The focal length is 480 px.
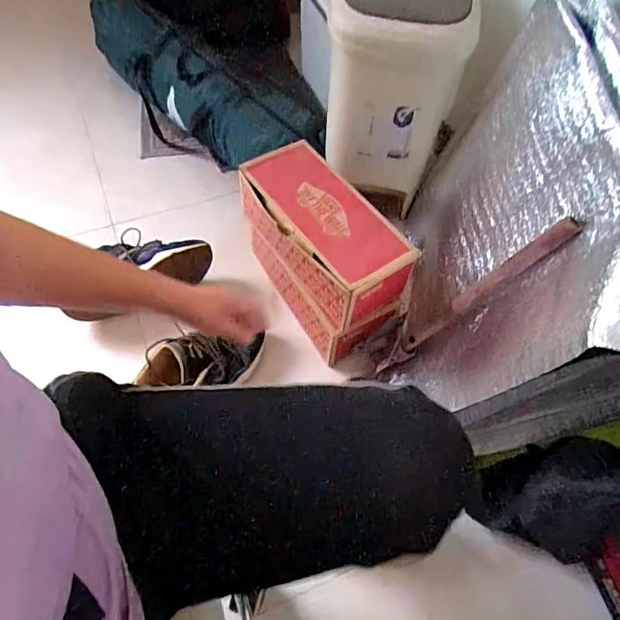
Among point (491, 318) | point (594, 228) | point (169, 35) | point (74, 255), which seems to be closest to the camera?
point (74, 255)

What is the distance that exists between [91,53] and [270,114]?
0.551 metres

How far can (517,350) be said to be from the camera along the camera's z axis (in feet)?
1.853

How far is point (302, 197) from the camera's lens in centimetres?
79.8

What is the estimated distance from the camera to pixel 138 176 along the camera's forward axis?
116.5 centimetres

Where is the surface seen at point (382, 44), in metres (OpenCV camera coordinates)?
(0.105, -0.386, 0.697)

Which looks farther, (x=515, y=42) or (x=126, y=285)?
(x=515, y=42)

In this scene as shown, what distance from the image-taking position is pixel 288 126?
1186 mm

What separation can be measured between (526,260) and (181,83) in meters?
0.937

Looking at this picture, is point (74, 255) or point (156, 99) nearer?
point (74, 255)

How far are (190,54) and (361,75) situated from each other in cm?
49.9

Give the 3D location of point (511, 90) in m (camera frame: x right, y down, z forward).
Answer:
(0.305, -0.332, 0.724)

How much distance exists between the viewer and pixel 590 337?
0.439 m

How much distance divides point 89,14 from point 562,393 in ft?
4.284

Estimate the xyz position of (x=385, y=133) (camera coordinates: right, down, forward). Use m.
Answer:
(0.134, -0.314, 0.852)

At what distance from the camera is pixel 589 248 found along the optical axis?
56.9 centimetres

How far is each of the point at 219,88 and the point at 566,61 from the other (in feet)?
2.437

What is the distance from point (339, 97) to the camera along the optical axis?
33.83 inches

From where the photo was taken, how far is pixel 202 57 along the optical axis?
1038 mm

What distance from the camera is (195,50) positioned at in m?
1.029

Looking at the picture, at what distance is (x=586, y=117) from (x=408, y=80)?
276 millimetres

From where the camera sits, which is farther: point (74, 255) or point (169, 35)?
point (169, 35)

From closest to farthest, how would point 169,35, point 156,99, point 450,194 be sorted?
point 450,194
point 169,35
point 156,99
